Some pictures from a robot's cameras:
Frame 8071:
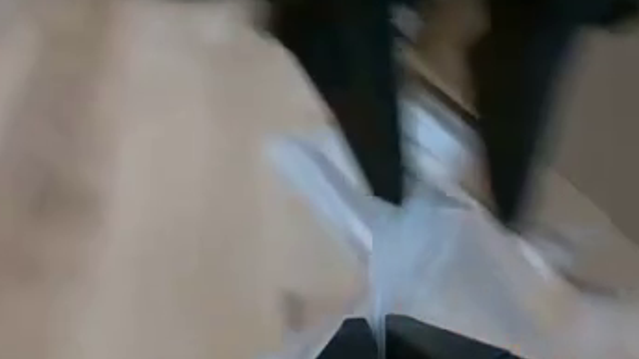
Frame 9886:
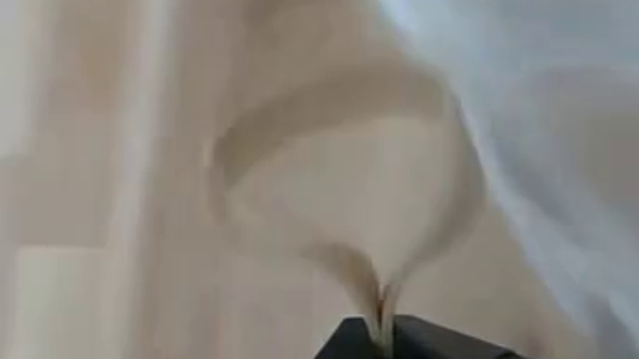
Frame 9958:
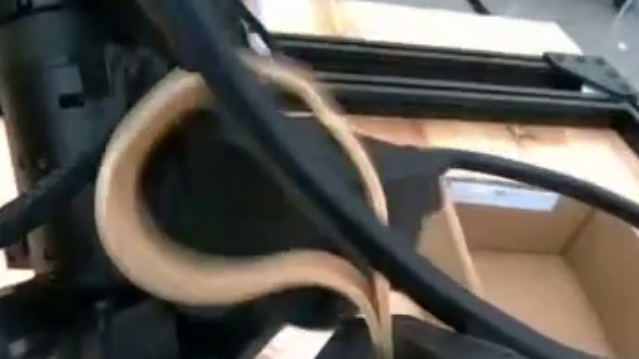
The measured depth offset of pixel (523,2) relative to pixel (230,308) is 2528 millimeters.
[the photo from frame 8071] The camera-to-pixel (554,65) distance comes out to 176 millimeters.
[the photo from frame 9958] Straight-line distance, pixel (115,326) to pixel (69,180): 36 millimeters.
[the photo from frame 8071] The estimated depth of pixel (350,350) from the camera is 86 millimeters.
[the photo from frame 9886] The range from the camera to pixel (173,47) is 205 millimeters.
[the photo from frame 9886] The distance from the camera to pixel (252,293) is 169 millimeters.
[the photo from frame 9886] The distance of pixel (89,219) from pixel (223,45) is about 72 millimeters.
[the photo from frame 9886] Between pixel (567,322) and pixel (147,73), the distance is 152 millimeters.
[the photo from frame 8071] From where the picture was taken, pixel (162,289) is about 287 millimeters away.
